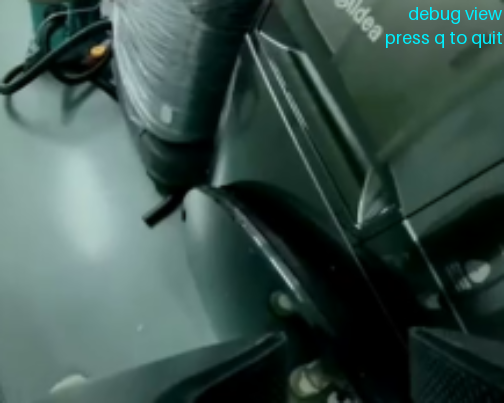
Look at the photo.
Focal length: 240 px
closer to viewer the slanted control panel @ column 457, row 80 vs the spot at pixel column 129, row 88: the slanted control panel @ column 457, row 80
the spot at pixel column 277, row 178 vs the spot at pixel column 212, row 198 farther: the spot at pixel column 212, row 198
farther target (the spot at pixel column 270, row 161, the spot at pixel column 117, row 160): the spot at pixel column 117, row 160
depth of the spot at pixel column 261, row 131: 8.3in
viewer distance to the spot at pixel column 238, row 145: 10.3in
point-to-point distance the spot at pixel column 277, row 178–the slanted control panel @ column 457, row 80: 5.8in
